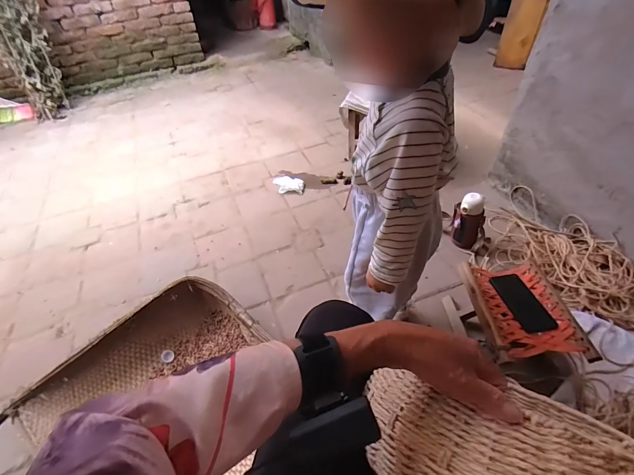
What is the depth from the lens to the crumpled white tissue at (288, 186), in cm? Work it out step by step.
Opposite edges: (272, 182), (304, 183)
Actual size across the view ≈ 14.6 cm
Size in pixels = √((304 - 272)² + (183 - 182)²) = 32 px
Focal length ≈ 330 px
Depth = focal length × actual size / size in pixels = 330 × 14.6 / 32 = 150.6 cm
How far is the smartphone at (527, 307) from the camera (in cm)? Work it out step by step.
Opposite edges: (496, 276), (544, 332)
Actual size across the view ≈ 18.8 cm
Size in pixels = √((544 - 496)² + (332 - 276)²) = 74 px
Depth = focal length × actual size / size in pixels = 330 × 18.8 / 74 = 83.8 cm
